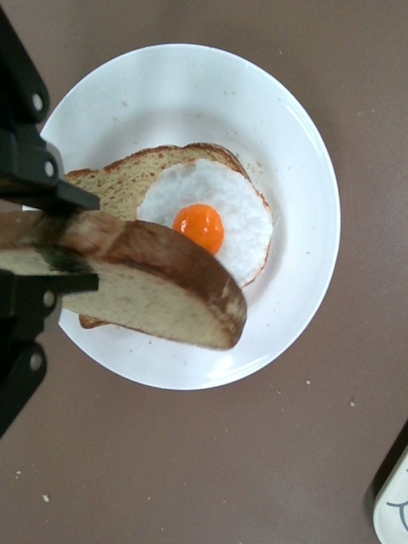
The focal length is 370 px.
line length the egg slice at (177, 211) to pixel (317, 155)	3.6 inches
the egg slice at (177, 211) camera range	9.4 inches
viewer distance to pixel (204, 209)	9.1 inches
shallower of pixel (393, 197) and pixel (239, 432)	pixel (393, 197)
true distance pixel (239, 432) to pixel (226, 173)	7.7 inches
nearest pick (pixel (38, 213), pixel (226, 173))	pixel (38, 213)
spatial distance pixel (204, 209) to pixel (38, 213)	4.2 inches
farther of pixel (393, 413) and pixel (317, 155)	pixel (393, 413)
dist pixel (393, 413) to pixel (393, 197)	5.8 inches
